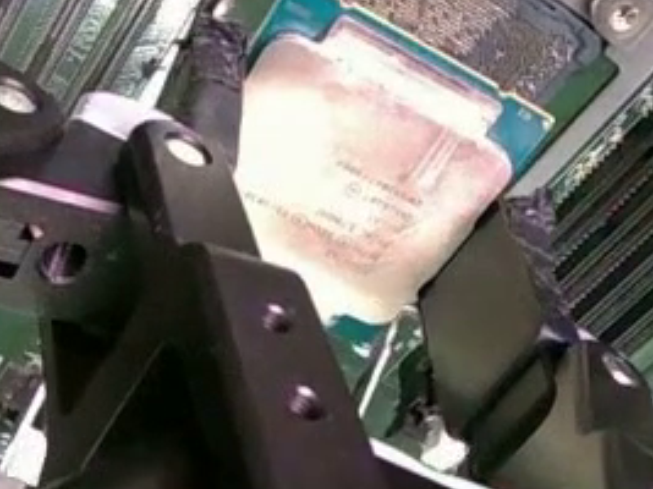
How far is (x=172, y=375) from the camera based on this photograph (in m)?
0.087

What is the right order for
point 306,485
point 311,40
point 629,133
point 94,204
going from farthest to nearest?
point 629,133, point 311,40, point 94,204, point 306,485

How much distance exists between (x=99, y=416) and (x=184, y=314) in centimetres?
1.8

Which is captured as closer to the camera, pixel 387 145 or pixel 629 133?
pixel 387 145

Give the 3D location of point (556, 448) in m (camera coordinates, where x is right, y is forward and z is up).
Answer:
(0.026, 0.110, -0.023)

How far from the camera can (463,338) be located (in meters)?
0.145

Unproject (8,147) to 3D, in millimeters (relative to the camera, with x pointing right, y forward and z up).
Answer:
(-32, 97, 10)

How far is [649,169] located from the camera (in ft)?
0.628

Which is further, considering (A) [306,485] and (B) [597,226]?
(B) [597,226]

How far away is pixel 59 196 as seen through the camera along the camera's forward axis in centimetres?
10.0

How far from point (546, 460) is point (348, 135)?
0.182ft

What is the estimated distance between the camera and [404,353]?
221 millimetres

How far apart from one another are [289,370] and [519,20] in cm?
11.0

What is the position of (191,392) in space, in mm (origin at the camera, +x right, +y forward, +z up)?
(-11, 81, -12)

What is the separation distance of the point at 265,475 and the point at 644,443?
5.8 cm

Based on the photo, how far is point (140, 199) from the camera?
0.337 feet

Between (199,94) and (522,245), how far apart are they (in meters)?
0.052

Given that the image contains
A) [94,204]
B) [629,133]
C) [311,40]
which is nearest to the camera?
[94,204]

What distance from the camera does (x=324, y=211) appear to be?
0.492 ft

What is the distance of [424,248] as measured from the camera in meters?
0.155

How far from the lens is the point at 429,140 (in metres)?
0.144
